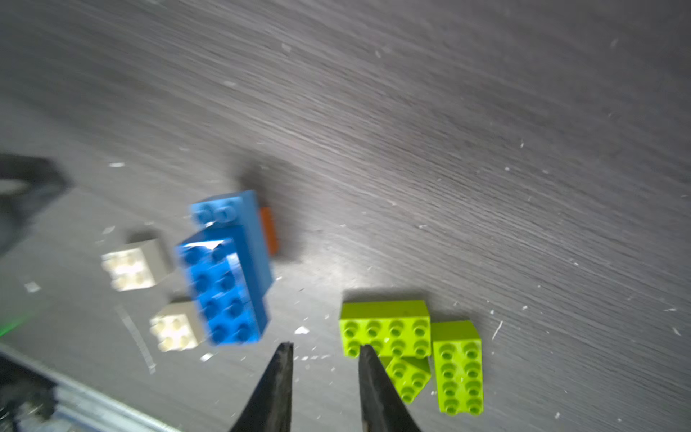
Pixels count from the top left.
how long is the lime-green brick at (457, 344) actually, not in the image

Around 64 mm.

the lime-green brick at (457, 344) how wide

Around 31 mm.

How much length does the blue brick at (214, 254) have?

Around 66 mm.

Work out whether the blue brick at (214, 254) or the lime-green brick at (457, 344) is the more distant one.

The lime-green brick.

